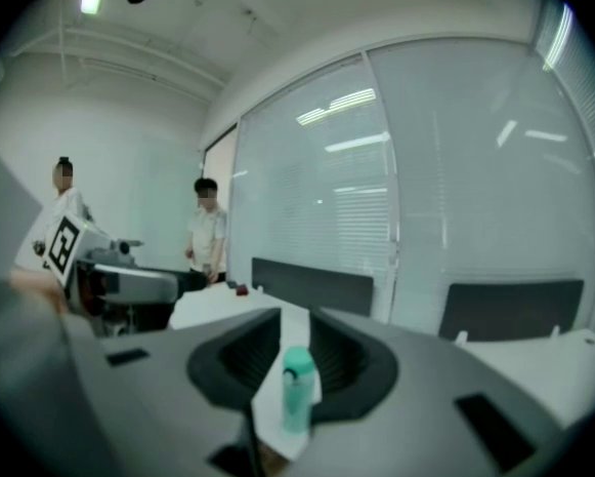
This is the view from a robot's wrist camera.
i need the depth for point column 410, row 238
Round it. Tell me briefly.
Somewhere near 57 cm.
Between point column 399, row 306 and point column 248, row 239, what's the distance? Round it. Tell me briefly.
Approximately 106 cm.
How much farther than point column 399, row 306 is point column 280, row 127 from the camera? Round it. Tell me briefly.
Close to 42 cm.
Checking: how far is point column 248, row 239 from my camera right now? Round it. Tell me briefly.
Its depth is about 117 cm.
